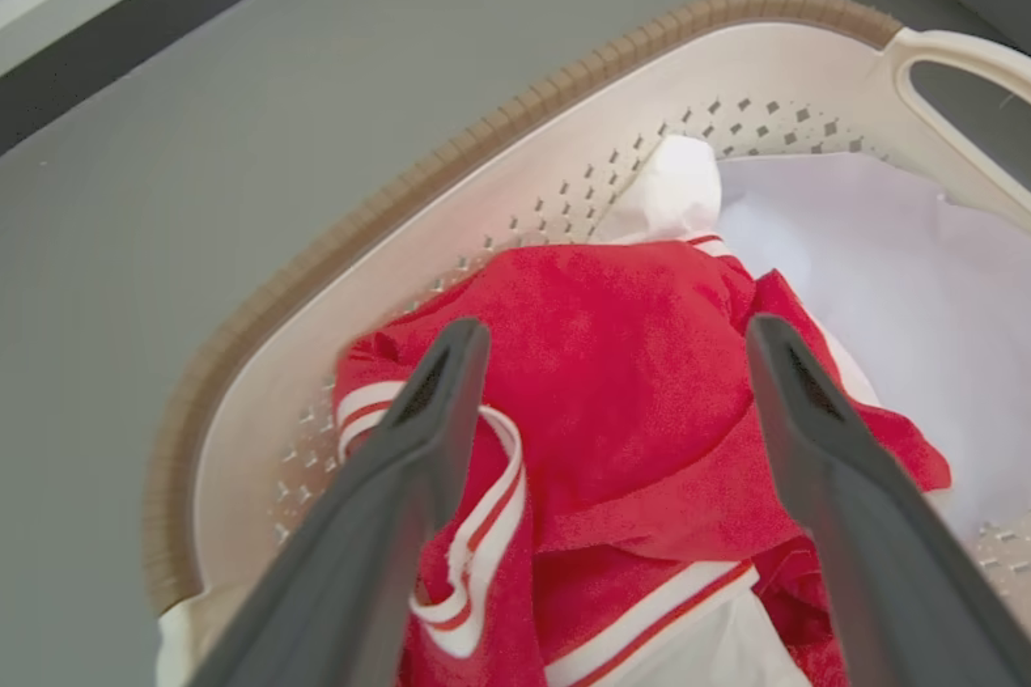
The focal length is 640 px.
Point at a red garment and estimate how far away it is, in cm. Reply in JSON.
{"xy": [622, 521], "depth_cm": 19.6}
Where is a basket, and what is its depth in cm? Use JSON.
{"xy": [767, 72], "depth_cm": 25.7}
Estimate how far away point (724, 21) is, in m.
0.240
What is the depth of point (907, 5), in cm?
42.2
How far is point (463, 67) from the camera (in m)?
0.401
